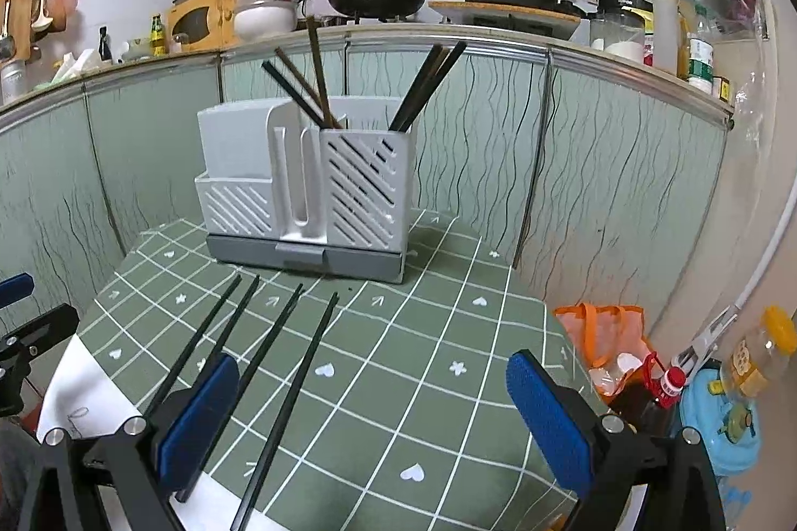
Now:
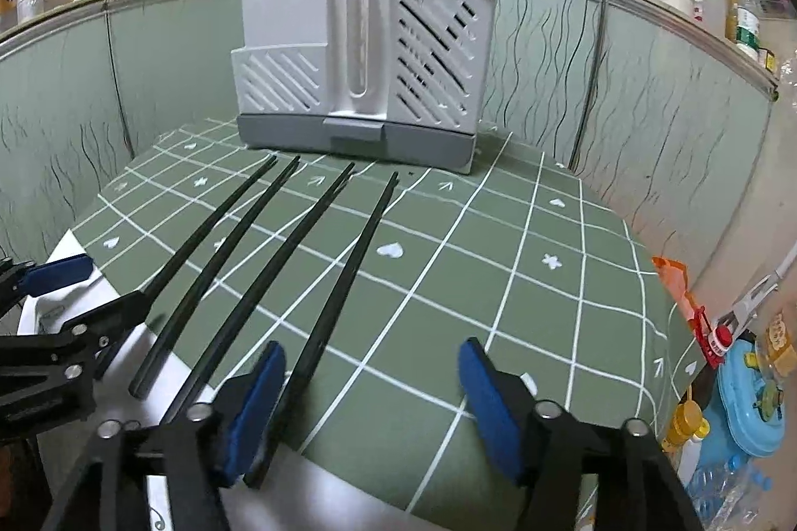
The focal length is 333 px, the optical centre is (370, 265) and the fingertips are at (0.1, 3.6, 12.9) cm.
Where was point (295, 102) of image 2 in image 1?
[252, 227]
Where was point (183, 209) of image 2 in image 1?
[170, 327]
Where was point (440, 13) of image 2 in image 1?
[363, 151]
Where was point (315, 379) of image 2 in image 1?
[272, 469]
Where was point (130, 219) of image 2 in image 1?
[128, 331]
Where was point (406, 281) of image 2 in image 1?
[335, 397]
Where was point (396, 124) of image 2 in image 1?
[335, 248]
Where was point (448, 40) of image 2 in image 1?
[372, 175]
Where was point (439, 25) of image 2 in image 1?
[363, 162]
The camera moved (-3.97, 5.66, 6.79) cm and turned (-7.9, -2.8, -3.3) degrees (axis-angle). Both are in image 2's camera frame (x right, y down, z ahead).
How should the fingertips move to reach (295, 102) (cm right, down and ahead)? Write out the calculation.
Same point in image 1: (252, 227)
Lens distortion: too large to triangulate
Depth by eye ≈ 28.0 cm
Right of the camera ≈ -7.0 cm
Down from the camera ≈ -15.4 cm
From the fingertips = (right, down, depth) - fingertips = (-7.0, -15.4, 28.0) - (0.1, 3.6, 12.9) = (-7.1, -19.0, 15.1) cm
Between the fingers? no
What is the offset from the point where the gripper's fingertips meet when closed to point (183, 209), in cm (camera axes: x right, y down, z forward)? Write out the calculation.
Same point in image 1: (170, 327)
Lens distortion: too large to triangulate
Depth by eye ≈ 23.7 cm
Right of the camera ≈ -15.2 cm
Down from the camera ≈ -4.6 cm
From the fingertips = (right, down, depth) - fingertips = (-15.2, -4.6, 23.7) - (0.1, 3.6, 12.9) = (-15.3, -8.2, 10.8) cm
Between the fingers? no
